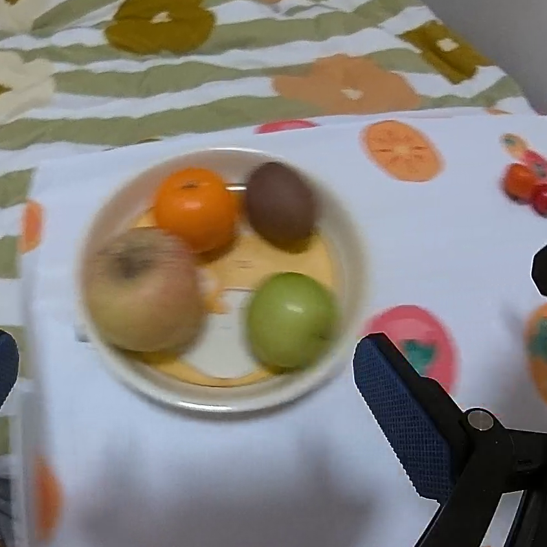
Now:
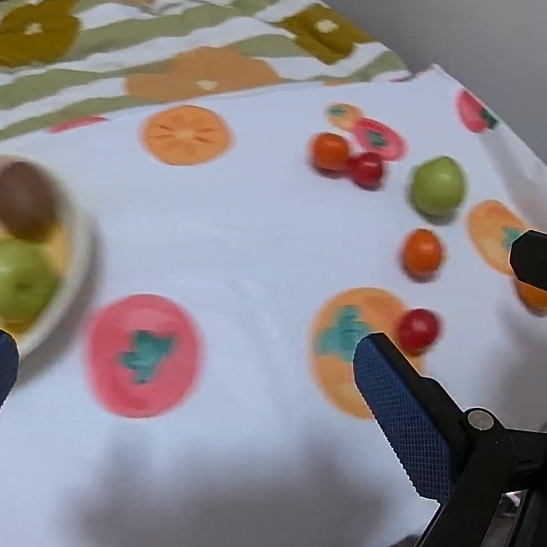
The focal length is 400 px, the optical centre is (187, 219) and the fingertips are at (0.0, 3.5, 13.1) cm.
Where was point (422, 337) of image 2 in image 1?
out of view
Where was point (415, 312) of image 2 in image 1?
out of view
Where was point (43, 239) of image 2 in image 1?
[303, 248]
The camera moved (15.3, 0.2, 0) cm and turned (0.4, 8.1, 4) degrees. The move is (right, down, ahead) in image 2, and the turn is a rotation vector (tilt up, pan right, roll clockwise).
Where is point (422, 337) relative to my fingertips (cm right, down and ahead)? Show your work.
Same point in image 1: out of view, so can't triangulate
Estimated depth ≈ 22.6 cm
Right of the camera ≈ 15.7 cm
Down from the camera ≈ 8.0 cm
Offset = (right, down, depth) − fingertips = (15.7, 8.0, 22.6) − (0.0, 3.5, 13.1) = (15.7, 4.5, 9.5) cm
Would closing now pinch that exact spot? no
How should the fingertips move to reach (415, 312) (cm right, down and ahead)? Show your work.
Same point in image 1: out of view, so can't triangulate
Estimated depth ≈ 23.5 cm
Right of the camera ≈ 15.5 cm
Down from the camera ≈ 6.4 cm
Offset = (right, down, depth) − fingertips = (15.5, 6.4, 23.5) − (0.0, 3.5, 13.1) = (15.5, 2.9, 10.4) cm
Would closing now pinch that exact spot? no
